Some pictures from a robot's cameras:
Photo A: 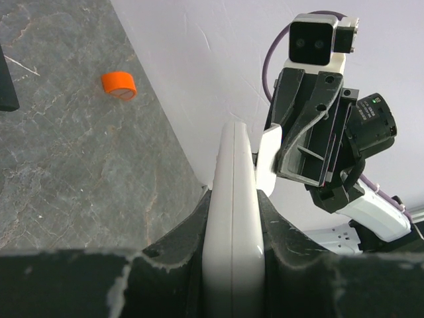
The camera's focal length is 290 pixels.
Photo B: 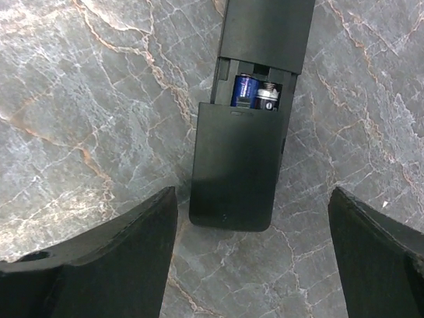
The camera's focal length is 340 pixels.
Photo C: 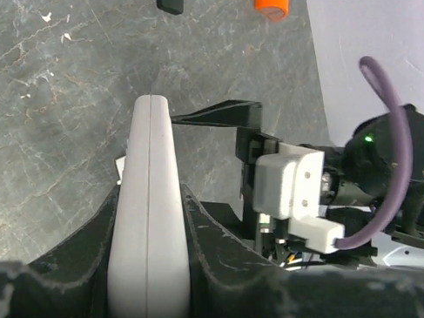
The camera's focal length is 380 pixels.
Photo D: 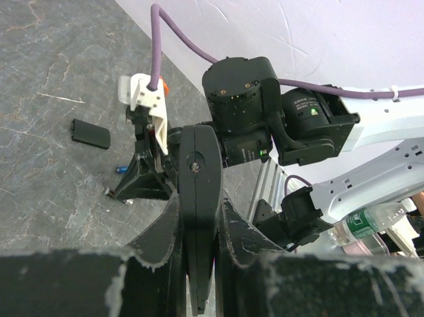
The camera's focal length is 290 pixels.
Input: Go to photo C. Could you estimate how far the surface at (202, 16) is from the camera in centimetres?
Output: 50.3 centimeters
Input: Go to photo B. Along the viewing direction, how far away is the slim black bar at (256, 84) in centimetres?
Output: 14.4 centimeters
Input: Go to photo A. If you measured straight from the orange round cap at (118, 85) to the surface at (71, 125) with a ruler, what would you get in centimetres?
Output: 14.3 centimeters
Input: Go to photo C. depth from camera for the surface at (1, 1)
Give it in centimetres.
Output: 28.6 centimeters
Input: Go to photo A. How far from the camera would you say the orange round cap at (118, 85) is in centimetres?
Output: 52.3 centimeters
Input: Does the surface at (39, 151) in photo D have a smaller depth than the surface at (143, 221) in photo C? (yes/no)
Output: no
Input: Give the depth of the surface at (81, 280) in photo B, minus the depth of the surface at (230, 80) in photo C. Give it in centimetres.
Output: -48.6 centimeters
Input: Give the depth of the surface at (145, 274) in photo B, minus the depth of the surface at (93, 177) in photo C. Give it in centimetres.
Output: -25.5 centimeters
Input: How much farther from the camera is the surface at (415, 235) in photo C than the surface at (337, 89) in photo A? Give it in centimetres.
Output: 12.4 centimeters
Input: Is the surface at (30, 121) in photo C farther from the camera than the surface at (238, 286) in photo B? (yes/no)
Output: yes
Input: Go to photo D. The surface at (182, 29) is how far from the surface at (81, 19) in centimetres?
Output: 25.7 centimeters
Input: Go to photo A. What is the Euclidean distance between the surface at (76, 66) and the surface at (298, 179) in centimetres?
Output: 40.4 centimeters
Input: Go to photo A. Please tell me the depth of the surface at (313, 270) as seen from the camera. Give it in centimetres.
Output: 3.3 centimeters
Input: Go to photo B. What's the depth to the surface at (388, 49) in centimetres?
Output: 16.3 centimeters
